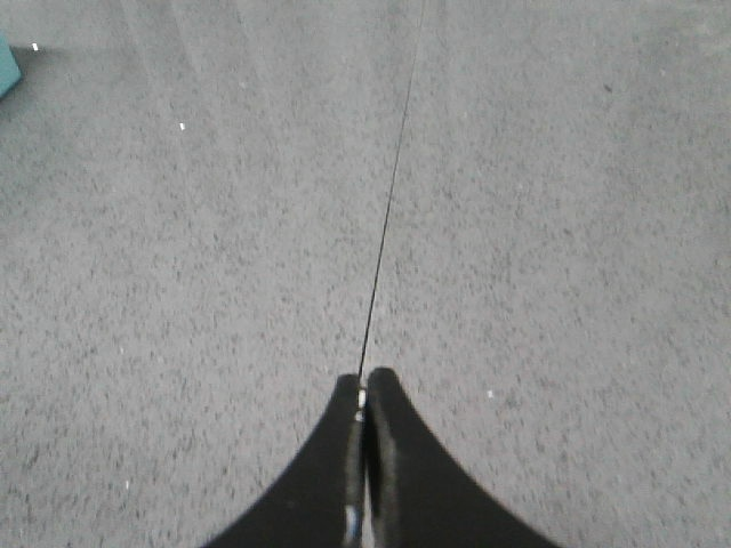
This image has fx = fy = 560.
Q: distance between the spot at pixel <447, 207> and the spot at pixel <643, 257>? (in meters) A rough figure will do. roughly 0.13 meters
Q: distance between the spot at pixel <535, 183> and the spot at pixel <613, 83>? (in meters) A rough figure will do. roughly 0.15 meters
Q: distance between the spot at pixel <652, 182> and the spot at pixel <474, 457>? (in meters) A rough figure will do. roughly 0.25 meters
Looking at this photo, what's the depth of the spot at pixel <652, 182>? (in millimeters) roughly 407 millimeters
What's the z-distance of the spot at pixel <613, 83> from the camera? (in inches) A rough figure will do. roughly 19 inches
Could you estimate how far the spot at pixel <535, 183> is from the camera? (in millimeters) roughly 415 millimeters
